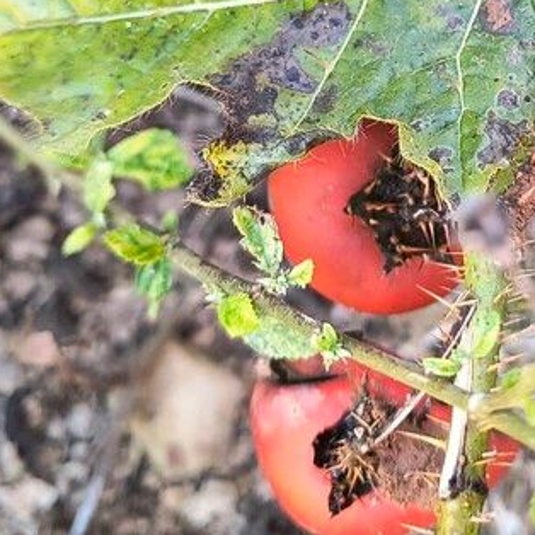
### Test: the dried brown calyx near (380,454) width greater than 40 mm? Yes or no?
No

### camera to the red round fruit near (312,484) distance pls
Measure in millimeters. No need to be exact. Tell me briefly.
232 mm or so.

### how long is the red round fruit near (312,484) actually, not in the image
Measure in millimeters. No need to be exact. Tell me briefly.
It comes to about 31 mm.

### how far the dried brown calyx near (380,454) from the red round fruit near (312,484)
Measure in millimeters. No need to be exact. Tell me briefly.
Roughly 11 mm in a straight line.

